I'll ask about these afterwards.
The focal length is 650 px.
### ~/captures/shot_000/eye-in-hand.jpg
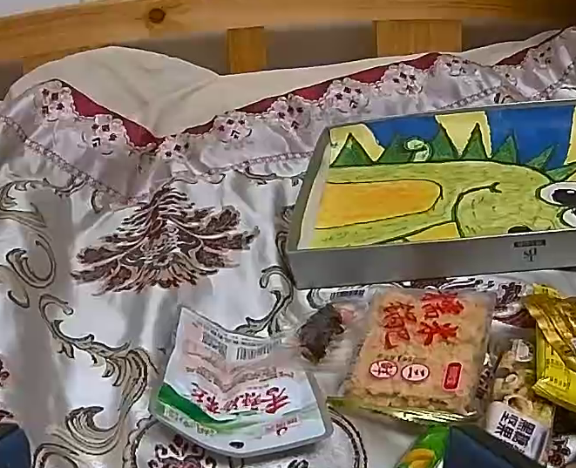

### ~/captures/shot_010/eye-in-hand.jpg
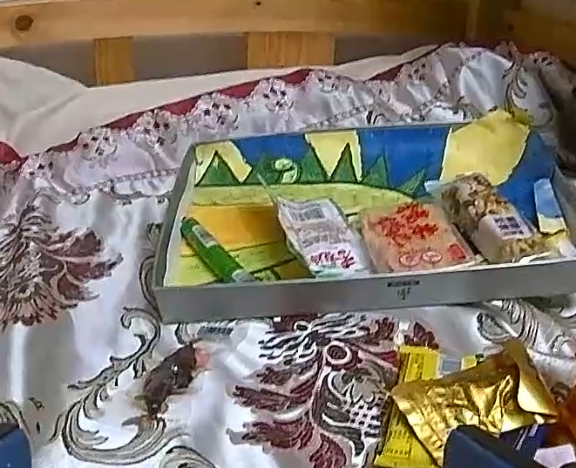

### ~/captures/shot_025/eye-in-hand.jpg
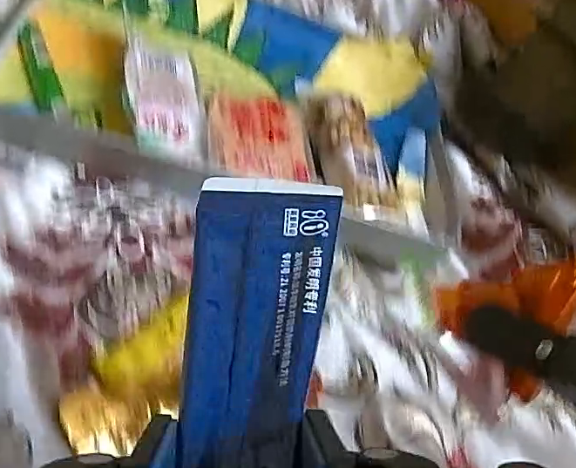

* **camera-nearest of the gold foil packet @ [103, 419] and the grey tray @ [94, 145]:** The gold foil packet
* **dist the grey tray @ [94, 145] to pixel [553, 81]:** 37 cm
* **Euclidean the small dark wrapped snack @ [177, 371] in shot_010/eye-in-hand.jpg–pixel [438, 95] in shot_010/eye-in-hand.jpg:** 50 cm
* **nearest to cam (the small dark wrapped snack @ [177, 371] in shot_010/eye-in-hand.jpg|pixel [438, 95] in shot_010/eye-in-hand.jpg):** The small dark wrapped snack @ [177, 371] in shot_010/eye-in-hand.jpg
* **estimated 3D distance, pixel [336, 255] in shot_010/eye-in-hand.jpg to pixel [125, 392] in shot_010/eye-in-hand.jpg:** 21 cm
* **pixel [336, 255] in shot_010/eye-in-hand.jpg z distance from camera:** 52 cm
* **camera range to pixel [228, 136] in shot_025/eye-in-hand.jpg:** 45 cm
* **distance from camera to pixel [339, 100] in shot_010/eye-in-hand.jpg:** 73 cm
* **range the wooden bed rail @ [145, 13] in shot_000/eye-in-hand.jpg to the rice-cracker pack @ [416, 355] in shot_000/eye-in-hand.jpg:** 57 cm
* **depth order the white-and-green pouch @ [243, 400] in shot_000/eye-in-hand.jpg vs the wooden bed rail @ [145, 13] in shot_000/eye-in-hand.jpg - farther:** The wooden bed rail
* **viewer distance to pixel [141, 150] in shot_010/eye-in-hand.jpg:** 67 cm
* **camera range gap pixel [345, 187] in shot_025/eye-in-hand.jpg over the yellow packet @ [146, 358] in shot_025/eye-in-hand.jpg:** 14 cm
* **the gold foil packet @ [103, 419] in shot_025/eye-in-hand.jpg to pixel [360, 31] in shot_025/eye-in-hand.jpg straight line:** 48 cm
